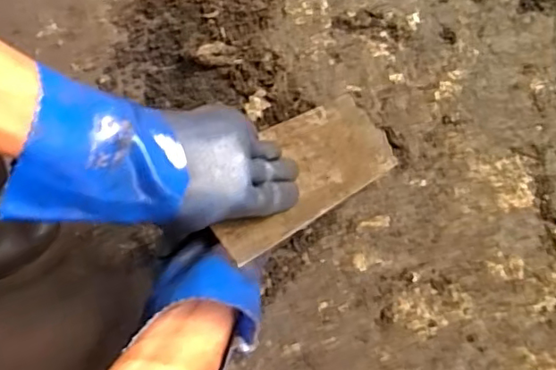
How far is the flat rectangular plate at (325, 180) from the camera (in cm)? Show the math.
Opposite edges: (211, 230), (373, 122)
Real size ≈ 19.0 cm
Size in the image = √((373 − 211)² + (230 − 122)²) = 195 px
Focal length ≈ 560 px
Depth = focal length × real size / size in the image = 560 × 19.0 / 195 = 54.6 cm
